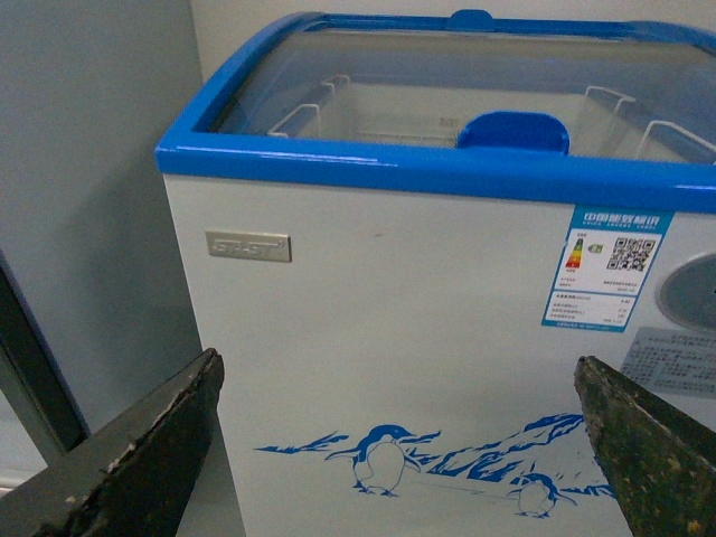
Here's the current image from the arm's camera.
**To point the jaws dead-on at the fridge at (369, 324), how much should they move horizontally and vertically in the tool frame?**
Move the gripper 2 millimetres right and 160 millimetres down.

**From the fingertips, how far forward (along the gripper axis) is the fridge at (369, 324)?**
Around 234 millimetres forward.

